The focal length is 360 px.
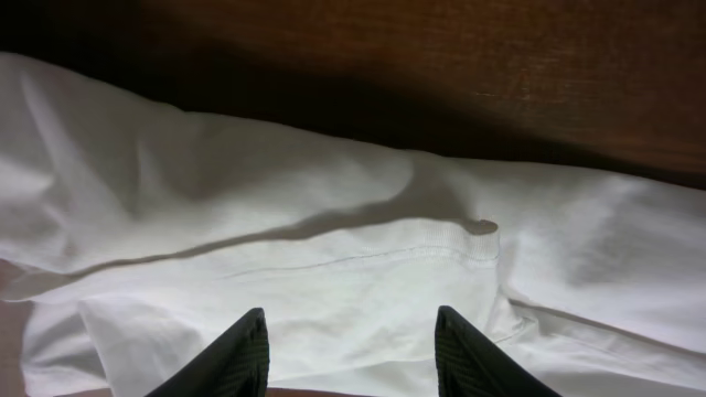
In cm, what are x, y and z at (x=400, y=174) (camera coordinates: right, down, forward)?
(1.9, -1.0, 14.9)

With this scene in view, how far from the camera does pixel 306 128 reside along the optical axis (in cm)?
14.8

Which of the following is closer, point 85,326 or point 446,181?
point 446,181

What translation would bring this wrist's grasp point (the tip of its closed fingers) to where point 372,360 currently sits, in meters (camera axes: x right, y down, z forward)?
(0.010, 0.051, 0.094)

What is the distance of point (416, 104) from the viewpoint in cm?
14.5

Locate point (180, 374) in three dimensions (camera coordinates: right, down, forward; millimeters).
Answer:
(-30, 30, 62)

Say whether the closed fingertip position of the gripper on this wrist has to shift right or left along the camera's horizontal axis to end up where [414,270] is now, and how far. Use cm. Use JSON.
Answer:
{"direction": "right", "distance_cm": 2.8}

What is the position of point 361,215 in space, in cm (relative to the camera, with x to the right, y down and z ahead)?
(0.3, 0.7, 14.9)

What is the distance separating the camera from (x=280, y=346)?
180mm

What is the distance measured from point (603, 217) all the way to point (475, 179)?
0.062m

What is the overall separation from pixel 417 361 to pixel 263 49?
170 millimetres

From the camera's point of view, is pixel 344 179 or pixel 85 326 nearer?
pixel 344 179

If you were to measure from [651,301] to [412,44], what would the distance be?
0.548 feet

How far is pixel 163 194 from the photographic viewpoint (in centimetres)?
14.1

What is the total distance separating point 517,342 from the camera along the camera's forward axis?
0.183 meters

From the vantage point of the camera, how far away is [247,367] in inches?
3.06

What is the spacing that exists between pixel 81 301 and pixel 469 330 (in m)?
0.182

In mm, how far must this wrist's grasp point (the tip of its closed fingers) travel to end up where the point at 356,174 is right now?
68

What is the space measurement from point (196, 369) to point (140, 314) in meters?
0.138

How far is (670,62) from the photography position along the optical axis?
5.45 inches

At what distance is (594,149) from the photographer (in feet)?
0.502

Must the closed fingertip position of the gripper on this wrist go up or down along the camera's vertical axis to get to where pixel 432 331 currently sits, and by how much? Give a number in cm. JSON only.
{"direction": "down", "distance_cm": 3.3}

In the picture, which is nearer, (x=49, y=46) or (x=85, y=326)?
(x=49, y=46)

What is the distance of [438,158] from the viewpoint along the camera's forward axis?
0.151 metres

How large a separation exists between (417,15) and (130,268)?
6.13 inches
